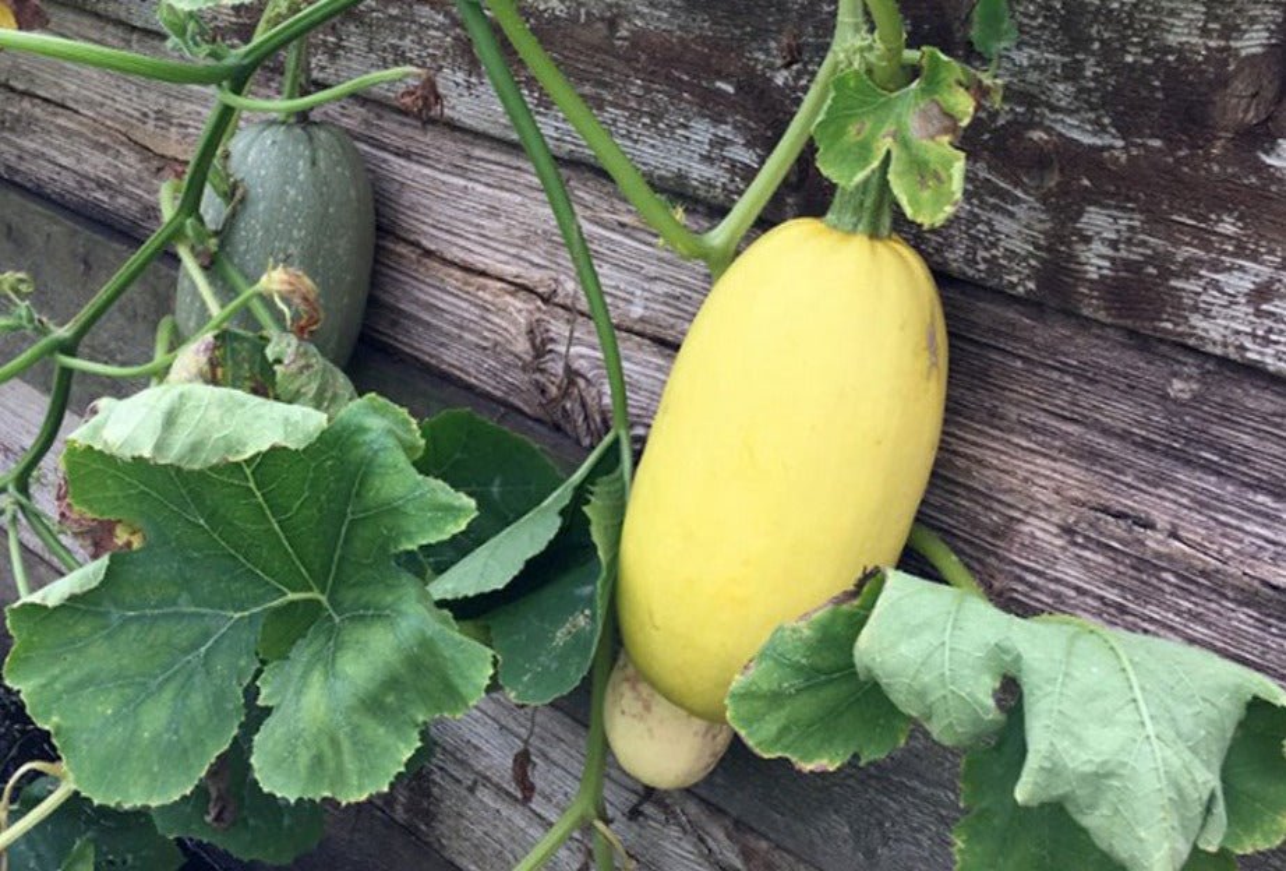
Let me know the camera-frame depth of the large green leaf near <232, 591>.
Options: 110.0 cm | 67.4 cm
110.0 cm
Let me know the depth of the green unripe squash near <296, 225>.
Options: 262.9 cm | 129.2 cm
129.2 cm
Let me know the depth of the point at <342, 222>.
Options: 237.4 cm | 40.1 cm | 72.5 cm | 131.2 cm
131.2 cm
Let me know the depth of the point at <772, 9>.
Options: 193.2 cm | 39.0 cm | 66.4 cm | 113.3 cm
113.3 cm
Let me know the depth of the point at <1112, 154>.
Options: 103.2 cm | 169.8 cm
103.2 cm
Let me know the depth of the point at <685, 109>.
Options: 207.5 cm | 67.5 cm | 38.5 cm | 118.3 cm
118.3 cm
